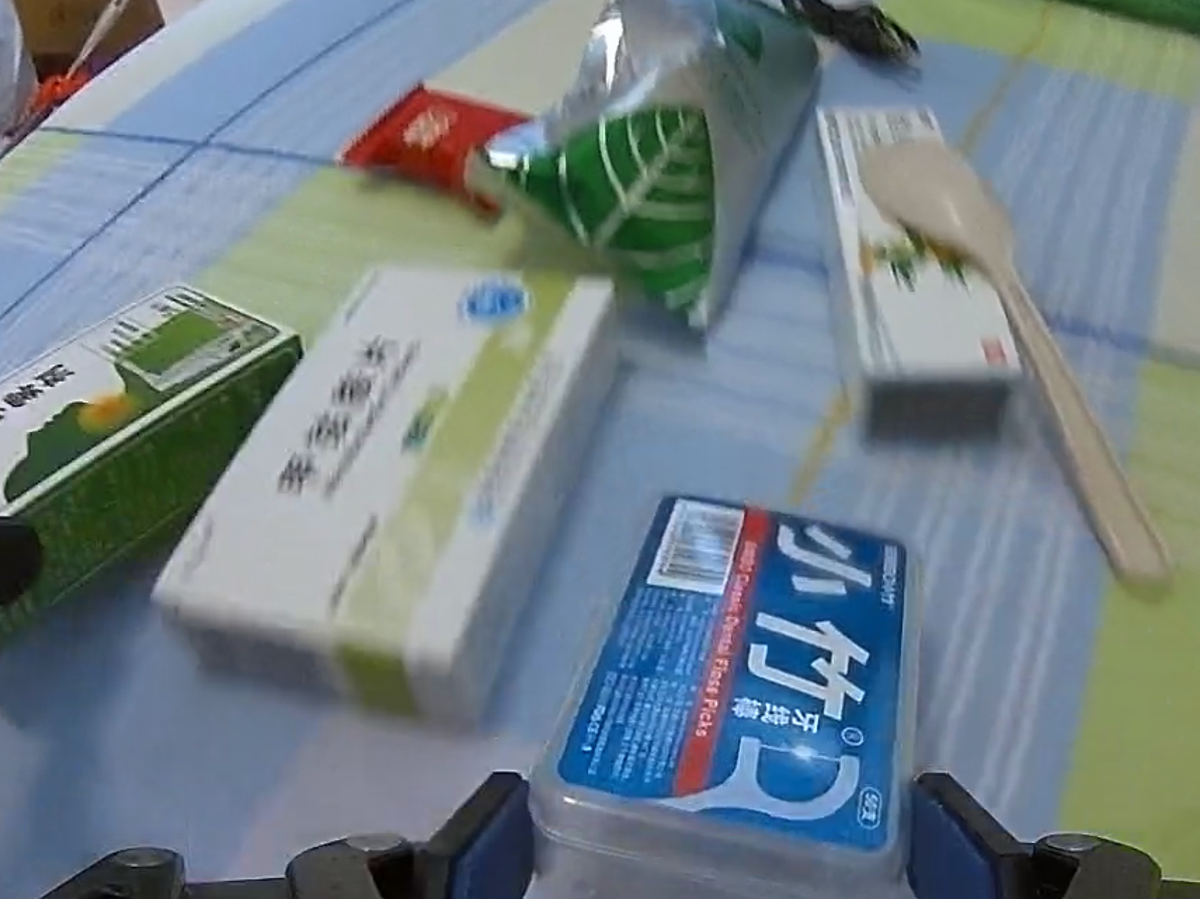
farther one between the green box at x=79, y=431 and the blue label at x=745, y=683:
green box
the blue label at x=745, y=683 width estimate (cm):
4.2
